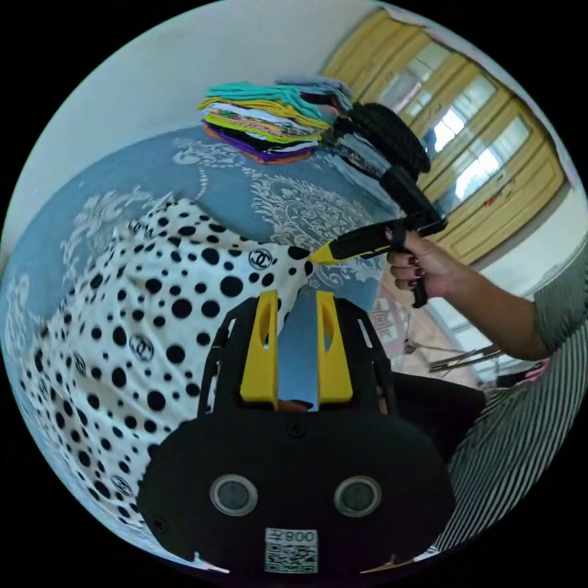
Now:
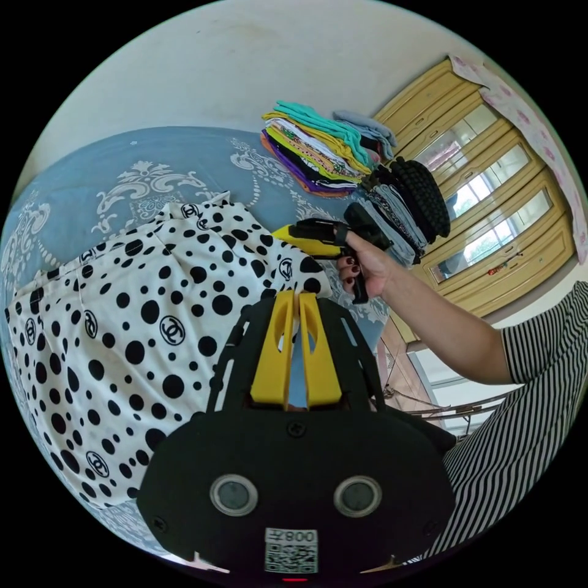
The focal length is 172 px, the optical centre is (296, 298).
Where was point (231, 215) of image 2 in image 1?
[176, 215]
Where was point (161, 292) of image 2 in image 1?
[123, 314]
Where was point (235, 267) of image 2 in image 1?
[186, 265]
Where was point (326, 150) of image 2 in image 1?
[268, 116]
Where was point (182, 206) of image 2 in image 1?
[129, 224]
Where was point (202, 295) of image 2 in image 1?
[161, 305]
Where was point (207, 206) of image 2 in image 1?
[151, 214]
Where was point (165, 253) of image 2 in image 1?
[118, 276]
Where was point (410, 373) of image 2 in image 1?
[428, 323]
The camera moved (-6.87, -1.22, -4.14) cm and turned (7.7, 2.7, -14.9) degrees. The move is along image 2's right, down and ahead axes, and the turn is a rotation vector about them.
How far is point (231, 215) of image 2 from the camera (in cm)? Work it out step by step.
Same point in image 1: (176, 215)
Lens distortion: too large to triangulate
Estimated depth ≈ 32.8 cm
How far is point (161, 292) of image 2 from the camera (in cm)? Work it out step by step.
Same point in image 1: (123, 314)
Lens distortion: too large to triangulate
Estimated depth ≈ 21.1 cm
